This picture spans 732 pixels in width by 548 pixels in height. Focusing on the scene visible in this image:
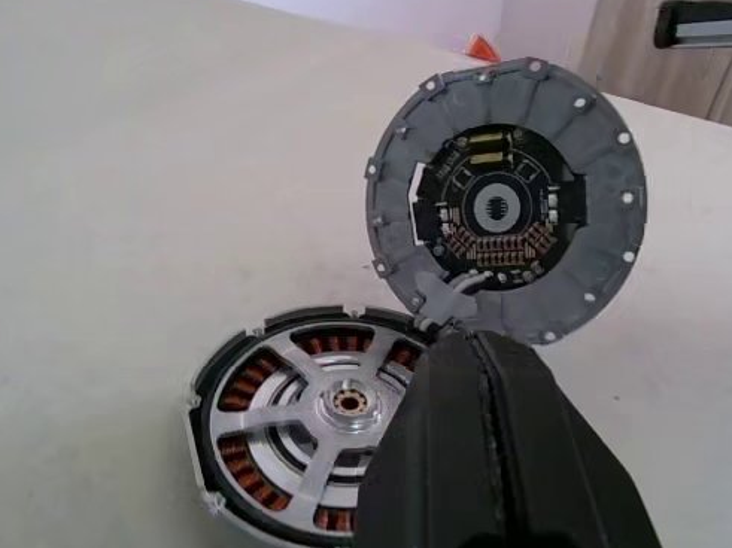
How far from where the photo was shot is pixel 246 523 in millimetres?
138

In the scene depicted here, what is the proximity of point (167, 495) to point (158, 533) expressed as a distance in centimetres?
1.1

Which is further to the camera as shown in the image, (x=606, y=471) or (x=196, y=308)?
(x=196, y=308)

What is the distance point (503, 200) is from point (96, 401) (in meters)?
0.138

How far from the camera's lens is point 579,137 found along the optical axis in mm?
151

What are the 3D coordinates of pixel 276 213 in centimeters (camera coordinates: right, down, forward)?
(-4.4, -3.0, 29.7)

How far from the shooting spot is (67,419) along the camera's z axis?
0.180 meters

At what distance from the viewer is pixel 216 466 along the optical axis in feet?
0.485

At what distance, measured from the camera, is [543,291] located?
0.164m

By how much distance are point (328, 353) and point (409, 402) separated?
0.341ft

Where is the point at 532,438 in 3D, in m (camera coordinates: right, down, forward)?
(0.019, 0.019, 0.064)

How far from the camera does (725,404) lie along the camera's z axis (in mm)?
214

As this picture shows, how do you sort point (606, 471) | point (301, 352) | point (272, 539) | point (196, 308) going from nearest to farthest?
1. point (606, 471)
2. point (272, 539)
3. point (301, 352)
4. point (196, 308)

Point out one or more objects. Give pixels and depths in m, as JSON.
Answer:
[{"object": "lid", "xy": [583, 160], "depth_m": 0.153}, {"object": "spoked rotor", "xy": [333, 402], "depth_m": 0.160}, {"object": "motor housing", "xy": [251, 541], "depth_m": 0.138}]

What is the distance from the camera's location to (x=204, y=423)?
0.521 ft

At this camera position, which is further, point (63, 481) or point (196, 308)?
point (196, 308)

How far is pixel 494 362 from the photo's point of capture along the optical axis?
0.256ft

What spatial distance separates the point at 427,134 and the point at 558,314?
63mm
